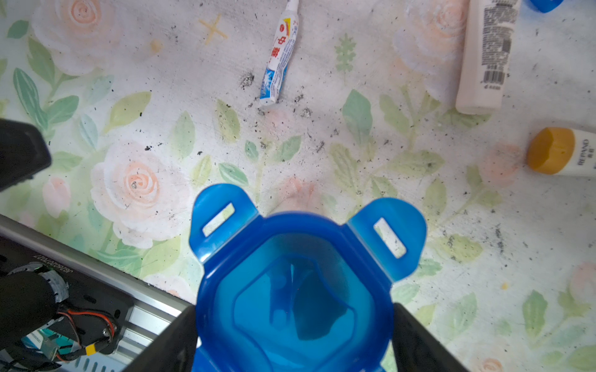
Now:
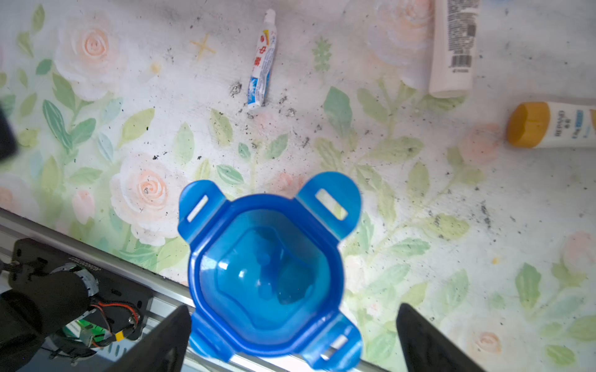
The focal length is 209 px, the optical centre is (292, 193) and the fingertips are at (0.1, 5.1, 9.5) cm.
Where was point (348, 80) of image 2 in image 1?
[371, 85]
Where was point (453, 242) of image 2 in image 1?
[465, 264]
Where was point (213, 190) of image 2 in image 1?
[242, 199]
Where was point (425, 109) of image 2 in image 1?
[448, 123]
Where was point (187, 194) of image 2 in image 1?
[206, 200]
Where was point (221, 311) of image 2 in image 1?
[235, 351]
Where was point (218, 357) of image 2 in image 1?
out of view
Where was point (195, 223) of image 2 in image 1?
[214, 238]
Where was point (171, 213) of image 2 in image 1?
[162, 212]
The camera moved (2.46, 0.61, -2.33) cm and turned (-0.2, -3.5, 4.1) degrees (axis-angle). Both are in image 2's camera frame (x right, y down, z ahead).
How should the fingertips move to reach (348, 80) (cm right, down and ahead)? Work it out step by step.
In image 1: (371, 85)
Lens distortion: small
With the camera's turn undone = (371, 85) rotated by (0.2, 3.5, -4.1) degrees = (378, 75)
Disparity in x = 378 - 348 = 30 px
Pixels from centre = 378 - 292 = 86 px
Depth = (focal length * move right - pixels from centre * move ahead) / disparity = (209 * 2.46 - 86 * (-2.33)) / 30 = (514.14 - (-200.38)) / 30 = 714.52 / 30 = 23.8 cm
Right of the camera: about 6.4 cm
Down from the camera: about -12.1 cm
From the fingertips = (right, down, depth) - fingertips = (6.4, -12.1, 23.8) - (0.1, 5.1, 9.5) = (6.3, -17.2, 14.3) cm
Would the fingertips close on that exact spot? no
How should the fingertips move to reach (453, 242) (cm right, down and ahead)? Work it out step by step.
In image 1: (465, 264)
Lens distortion: small
With the camera's turn undone = (465, 264) rotated by (0.2, 3.5, -4.1) degrees = (492, 253)
Disparity in x = 492 - 453 = 39 px
Pixels from centre = 492 - 292 = 200 px
Depth = (focal length * move right - pixels from centre * move ahead) / disparity = (209 * 2.46 - 200 * (-2.33)) / 39 = (514.14 - (-466)) / 39 = 980.14 / 39 = 25.1 cm
Right of the camera: about 19.4 cm
Down from the camera: about 5.4 cm
From the fingertips = (right, down, depth) - fingertips = (19.4, 5.4, 25.1) - (0.1, 5.1, 9.5) = (19.3, 0.3, 15.6) cm
Would the fingertips close on that exact spot? no
